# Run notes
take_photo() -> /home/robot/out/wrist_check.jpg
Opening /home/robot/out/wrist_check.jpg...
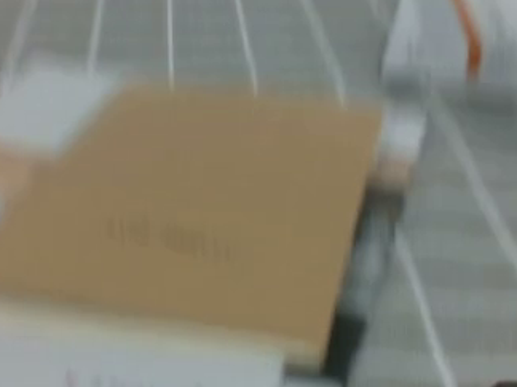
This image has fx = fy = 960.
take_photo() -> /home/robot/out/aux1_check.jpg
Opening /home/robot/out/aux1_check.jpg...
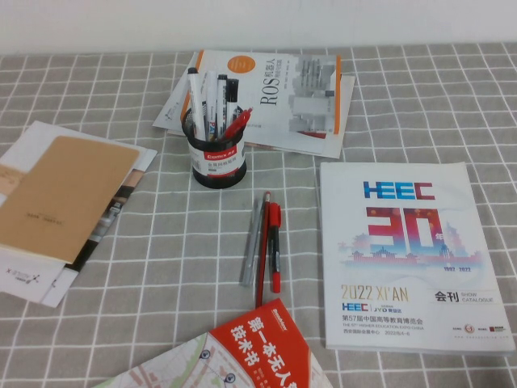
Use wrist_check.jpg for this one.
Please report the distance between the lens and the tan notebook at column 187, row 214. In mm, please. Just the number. 407
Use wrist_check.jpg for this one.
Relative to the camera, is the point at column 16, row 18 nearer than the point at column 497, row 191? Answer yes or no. no
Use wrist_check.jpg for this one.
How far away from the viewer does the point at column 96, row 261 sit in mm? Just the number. 371
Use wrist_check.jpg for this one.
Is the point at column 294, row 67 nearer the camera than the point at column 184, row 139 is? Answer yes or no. no
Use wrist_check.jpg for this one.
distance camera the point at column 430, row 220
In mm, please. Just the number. 435
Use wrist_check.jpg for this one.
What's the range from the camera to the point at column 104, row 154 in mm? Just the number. 452
